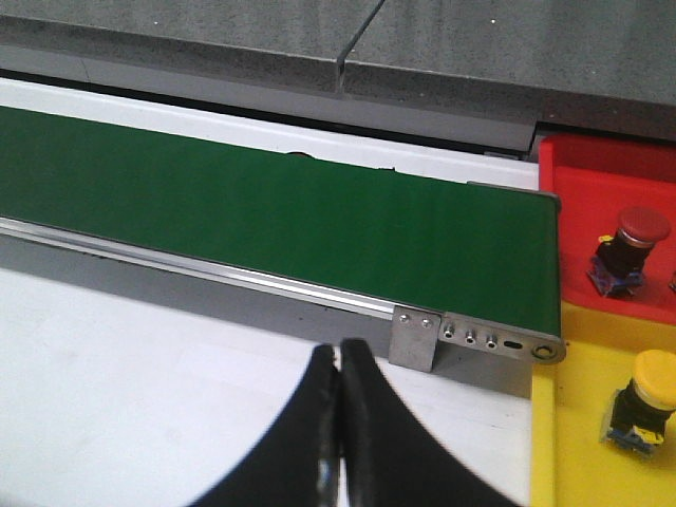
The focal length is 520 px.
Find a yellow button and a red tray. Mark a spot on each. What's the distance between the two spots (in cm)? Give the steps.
Yellow button: at (653, 364), depth ≈ 31.3 cm
Red tray: at (599, 176), depth ≈ 57.2 cm
Difference across the image ≈ 17.5 cm
Depth difference = 57.2 − 31.3 = 25.9 cm
Straight-line distance = √(difference across the image² + depth difference²) = √(17.5² + 25.9²) = 31.3 cm
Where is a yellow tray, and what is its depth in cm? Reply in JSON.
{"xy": [578, 470], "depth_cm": 34.2}
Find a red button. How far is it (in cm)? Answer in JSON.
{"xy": [644, 224], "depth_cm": 40.2}
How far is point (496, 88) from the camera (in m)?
0.547
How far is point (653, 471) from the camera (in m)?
0.341
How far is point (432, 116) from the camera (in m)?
0.605
